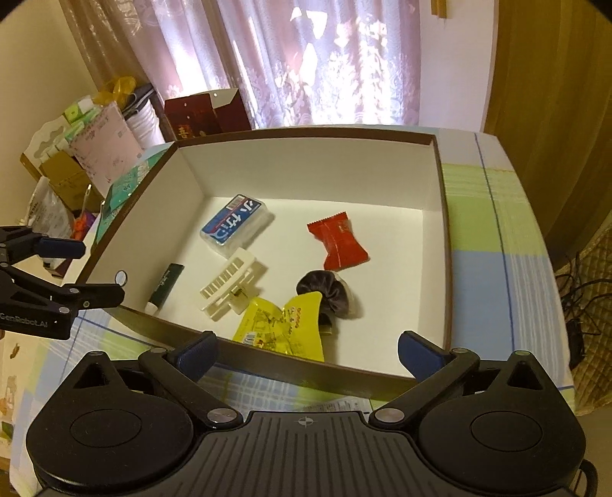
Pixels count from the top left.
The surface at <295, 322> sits 25.8 centimeters from the camera.
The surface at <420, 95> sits 107.7 centimeters from the camera.
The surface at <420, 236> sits 32.7 centimeters from the camera.
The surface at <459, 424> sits 4.9 centimeters from the camera.
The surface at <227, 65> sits 108.0 centimeters from the camera.
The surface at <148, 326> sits 22.8 centimeters from the camera.
